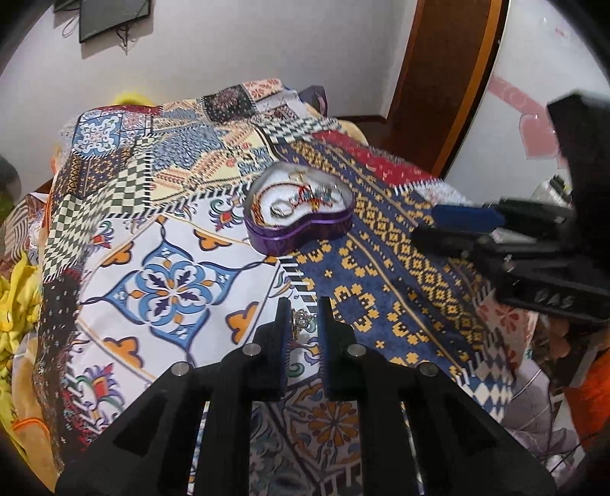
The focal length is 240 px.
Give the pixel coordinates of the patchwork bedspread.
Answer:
[172, 274]

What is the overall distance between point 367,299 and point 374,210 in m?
0.104

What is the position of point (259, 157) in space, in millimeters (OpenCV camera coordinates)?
(-62, -119, 297)

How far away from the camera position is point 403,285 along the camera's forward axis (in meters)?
0.187

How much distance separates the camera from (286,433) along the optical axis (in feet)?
0.333

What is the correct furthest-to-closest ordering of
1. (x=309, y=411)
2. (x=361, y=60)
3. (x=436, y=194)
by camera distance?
(x=361, y=60) > (x=436, y=194) > (x=309, y=411)

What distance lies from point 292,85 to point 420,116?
1.065 metres

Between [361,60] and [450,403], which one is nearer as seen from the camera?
[450,403]

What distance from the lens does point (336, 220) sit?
7.91 inches

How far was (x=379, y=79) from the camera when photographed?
5.254ft

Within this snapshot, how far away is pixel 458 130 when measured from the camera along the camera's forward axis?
868 mm

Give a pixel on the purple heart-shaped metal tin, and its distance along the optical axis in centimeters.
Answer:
(299, 213), 21.0 centimeters

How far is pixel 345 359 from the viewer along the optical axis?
7.7cm

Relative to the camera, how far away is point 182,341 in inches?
5.08

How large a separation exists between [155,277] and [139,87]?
52.22 inches

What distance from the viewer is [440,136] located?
146.3 centimetres

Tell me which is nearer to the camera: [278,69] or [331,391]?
[331,391]

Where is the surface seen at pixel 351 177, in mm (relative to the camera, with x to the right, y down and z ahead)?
(56, -83, 275)

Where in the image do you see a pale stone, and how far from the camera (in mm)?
(303,319), 170 mm

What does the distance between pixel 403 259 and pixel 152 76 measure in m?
1.424
